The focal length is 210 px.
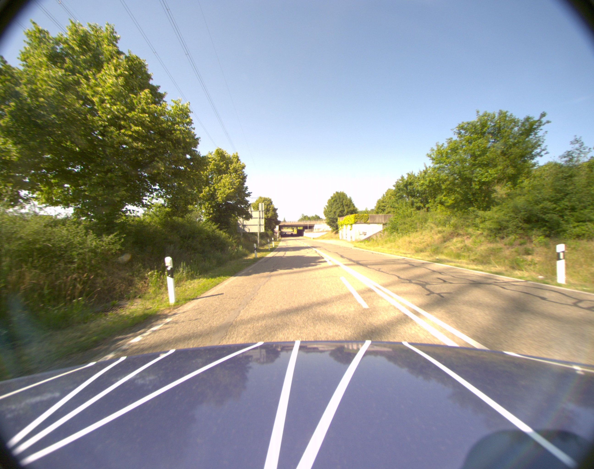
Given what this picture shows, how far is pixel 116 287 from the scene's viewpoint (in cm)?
630

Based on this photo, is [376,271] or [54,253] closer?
[54,253]

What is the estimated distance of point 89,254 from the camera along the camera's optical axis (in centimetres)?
628

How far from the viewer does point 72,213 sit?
7654 millimetres

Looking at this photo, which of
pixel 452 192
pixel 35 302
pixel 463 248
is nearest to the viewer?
pixel 35 302

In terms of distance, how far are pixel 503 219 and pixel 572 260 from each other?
3622 mm

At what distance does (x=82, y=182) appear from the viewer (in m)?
7.30

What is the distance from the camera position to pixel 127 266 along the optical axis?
7.59 meters

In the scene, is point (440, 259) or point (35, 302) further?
point (440, 259)

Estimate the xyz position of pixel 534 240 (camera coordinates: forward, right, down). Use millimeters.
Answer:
(9362, 10630, 158)

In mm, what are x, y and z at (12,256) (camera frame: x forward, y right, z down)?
(4900, -6700, 465)

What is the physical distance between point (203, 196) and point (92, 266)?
1007 centimetres

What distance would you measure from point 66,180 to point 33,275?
3.77 metres

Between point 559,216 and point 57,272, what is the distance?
17609 mm

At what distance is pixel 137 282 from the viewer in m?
6.87

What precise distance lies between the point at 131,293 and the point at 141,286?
590 mm

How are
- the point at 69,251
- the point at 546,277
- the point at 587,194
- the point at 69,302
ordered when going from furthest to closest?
the point at 587,194
the point at 546,277
the point at 69,251
the point at 69,302

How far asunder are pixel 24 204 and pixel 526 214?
62.9ft

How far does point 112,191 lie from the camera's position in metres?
7.75

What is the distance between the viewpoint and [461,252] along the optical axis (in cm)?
1161

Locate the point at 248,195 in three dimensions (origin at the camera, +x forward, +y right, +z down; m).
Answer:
(19.96, -4.76, -3.96)

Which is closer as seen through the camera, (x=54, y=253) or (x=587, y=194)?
(x=54, y=253)

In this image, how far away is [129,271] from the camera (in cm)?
754
